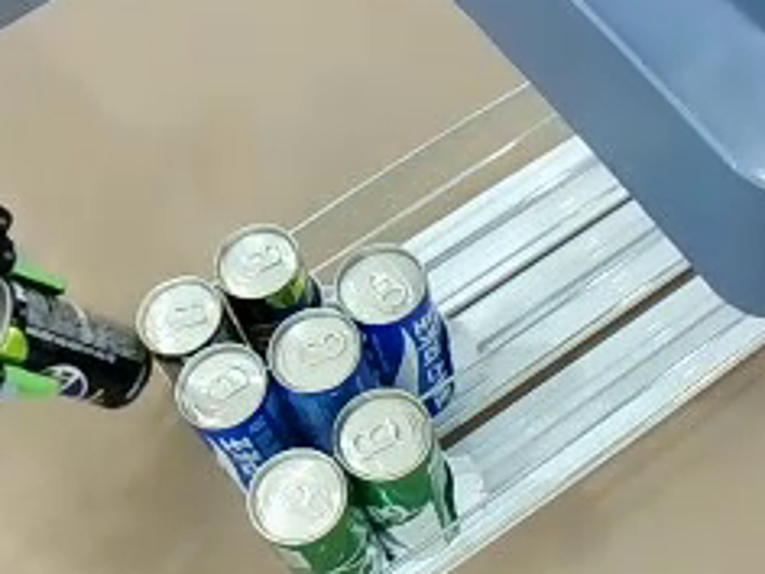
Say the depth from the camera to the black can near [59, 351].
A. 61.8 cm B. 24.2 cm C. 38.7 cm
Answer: A.
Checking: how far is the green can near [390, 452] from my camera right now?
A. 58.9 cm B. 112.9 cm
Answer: A.
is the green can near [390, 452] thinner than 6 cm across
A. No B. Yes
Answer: B.
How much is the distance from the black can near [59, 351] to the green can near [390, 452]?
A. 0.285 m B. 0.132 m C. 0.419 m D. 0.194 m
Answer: D.
